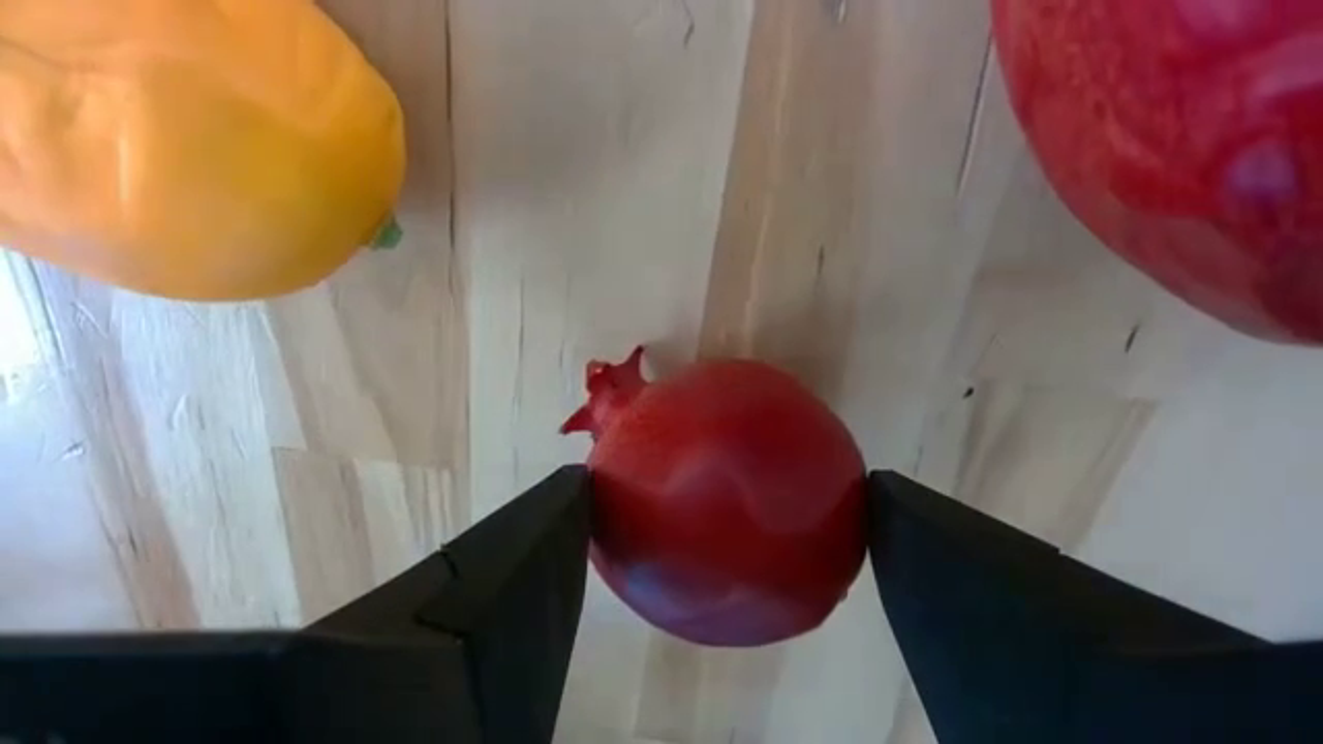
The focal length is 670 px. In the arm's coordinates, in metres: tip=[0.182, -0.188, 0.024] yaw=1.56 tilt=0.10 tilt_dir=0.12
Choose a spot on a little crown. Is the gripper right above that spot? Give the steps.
Little crown: at (722, 497)
Where the gripper would land: (729, 494)
Offset right in the image ≈ -0.002 m
Offset up in the image ≈ 0.009 m
Image right, in the arm's axes = (cos(yaw), sin(yaw)) = (cos(1.56), sin(1.56)) = (0.011, 1.000)
Image up, in the arm's axes = (-sin(yaw), cos(yaw)) = (-1.000, 0.011)
Move = offset right × image right + offset up × image up = -0.002 × (0.011, 1.000) + 0.009 × (-1.000, 0.011) = (-0.009, -0.002) m
New position = tip + move = (0.182, -0.188) + (-0.009, -0.002) = (0.173, -0.190) m
Length of the move = √((-0.009)² + (-0.002)²) = 0.009 m
Lined up (within 0.02 m)? 0.009 < 0.02, so yes
